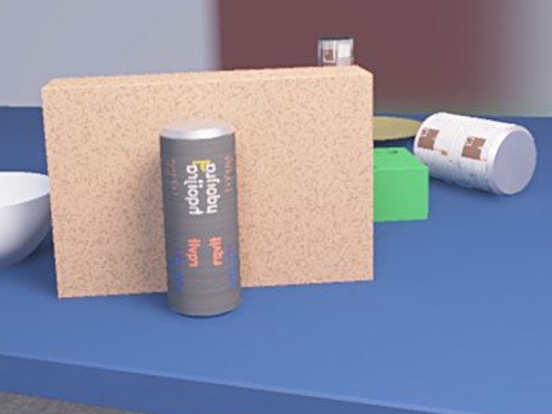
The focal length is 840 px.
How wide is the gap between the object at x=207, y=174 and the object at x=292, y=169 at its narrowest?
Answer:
4 mm
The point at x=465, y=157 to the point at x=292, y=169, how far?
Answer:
303 mm
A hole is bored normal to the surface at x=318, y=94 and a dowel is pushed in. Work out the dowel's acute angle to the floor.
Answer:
0 degrees
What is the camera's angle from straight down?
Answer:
74 degrees
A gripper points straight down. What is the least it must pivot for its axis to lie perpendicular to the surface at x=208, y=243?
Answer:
90 degrees
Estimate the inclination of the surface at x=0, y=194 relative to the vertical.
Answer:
12 degrees
